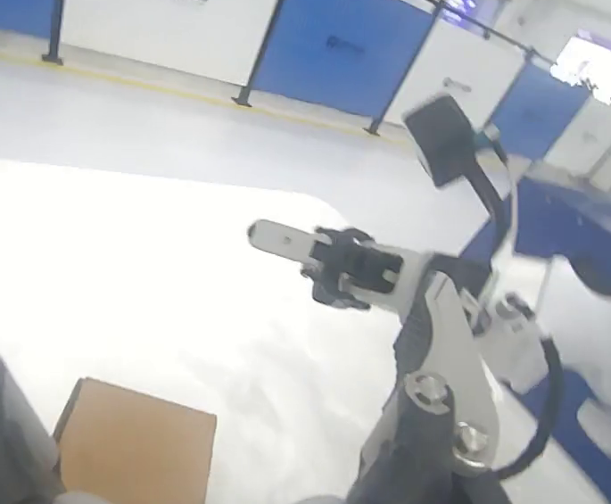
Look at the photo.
What is the distance between the camera and the point at (250,205)? Round it. Write numbers in words.
Sixty-six centimetres
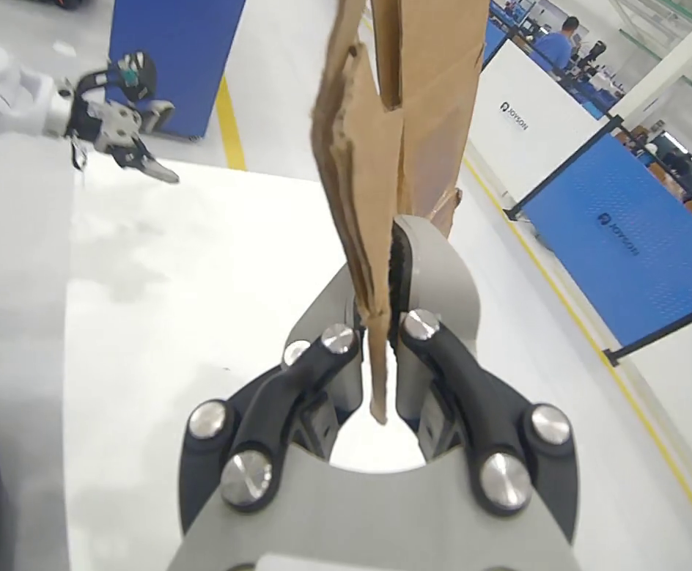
What is the distance between the camera and the point at (279,86)? Round it. Write numbers in words.
Two hundred sixty-one centimetres
